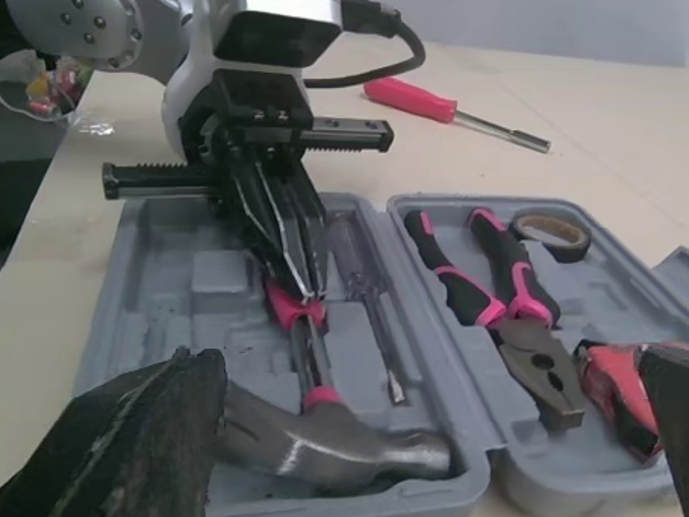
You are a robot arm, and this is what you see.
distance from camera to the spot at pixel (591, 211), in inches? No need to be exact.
16 inches
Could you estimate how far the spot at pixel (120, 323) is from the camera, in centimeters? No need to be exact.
22 centimeters
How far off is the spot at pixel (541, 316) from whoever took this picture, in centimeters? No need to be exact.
26 centimeters
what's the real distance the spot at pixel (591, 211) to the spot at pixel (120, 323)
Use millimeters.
326 millimeters
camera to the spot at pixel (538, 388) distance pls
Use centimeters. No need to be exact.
22 centimeters
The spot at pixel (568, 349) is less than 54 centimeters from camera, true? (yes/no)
yes
